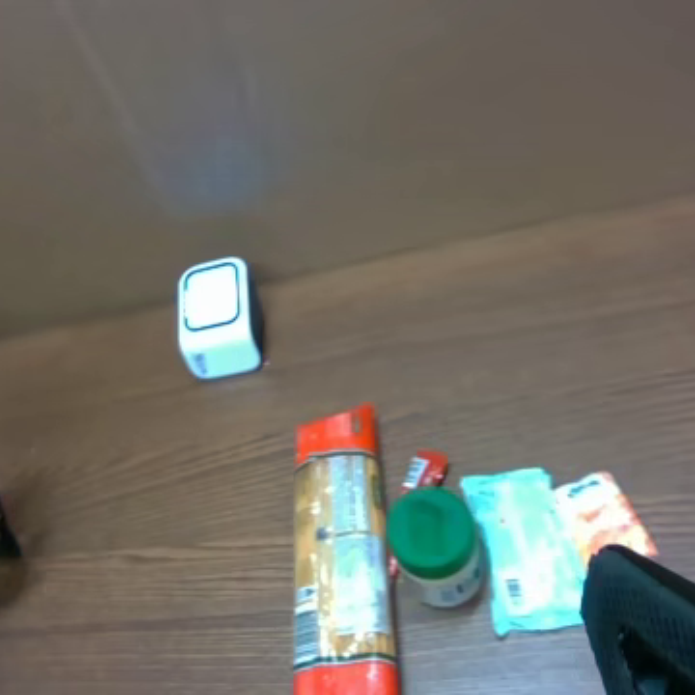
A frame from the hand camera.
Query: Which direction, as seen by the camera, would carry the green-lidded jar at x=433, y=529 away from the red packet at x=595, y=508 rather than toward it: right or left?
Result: left
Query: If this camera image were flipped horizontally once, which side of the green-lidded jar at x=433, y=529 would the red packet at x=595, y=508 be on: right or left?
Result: left
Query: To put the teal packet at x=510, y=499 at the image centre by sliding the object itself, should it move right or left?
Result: left
